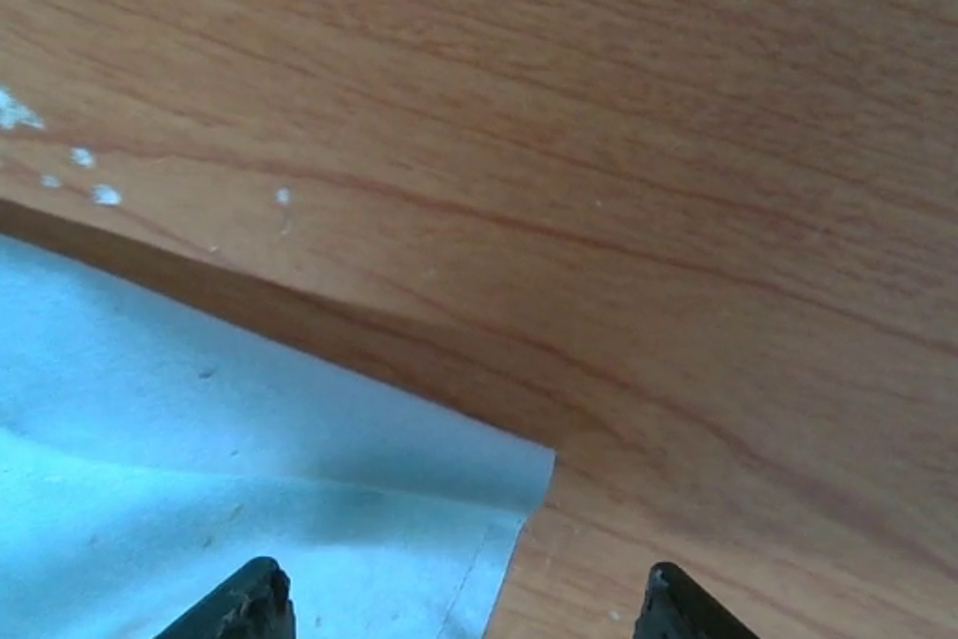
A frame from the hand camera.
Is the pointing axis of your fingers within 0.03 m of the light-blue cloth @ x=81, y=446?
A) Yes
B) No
B

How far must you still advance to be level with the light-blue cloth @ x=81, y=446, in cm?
1.2 cm

